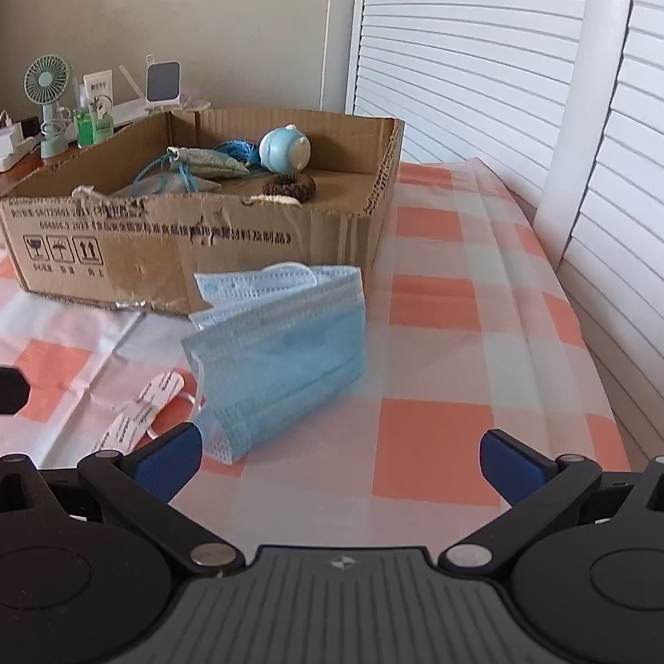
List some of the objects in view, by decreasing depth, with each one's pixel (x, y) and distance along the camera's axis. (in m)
green bottle: [85, 130]; 0.662 m
green bottle: [102, 127]; 0.627 m
green handheld fan: [46, 79]; 0.584 m
brown fuzzy ring: [302, 187]; 0.339 m
blue face mask: [275, 345]; 0.187 m

